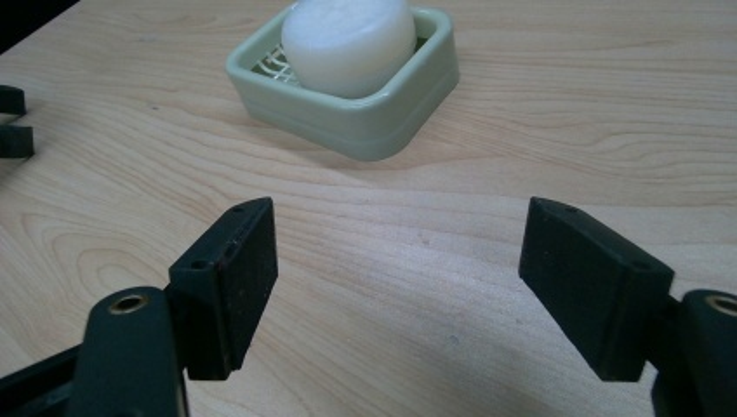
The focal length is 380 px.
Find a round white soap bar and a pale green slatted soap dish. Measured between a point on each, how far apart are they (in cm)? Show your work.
Round white soap bar: pixel (348, 39), depth ≈ 17.0 cm
Pale green slatted soap dish: pixel (367, 125), depth ≈ 17.4 cm
Offset across the image ≈ 3.9 cm
Depth offset = 17.4 − 17.0 = 0.4 cm
Total distance = √(offset across the image² + depth offset²) = √(3.9² + 0.4²) = 3.9 cm
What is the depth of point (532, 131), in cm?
17.7
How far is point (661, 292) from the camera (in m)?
0.066
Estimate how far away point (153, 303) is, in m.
0.063
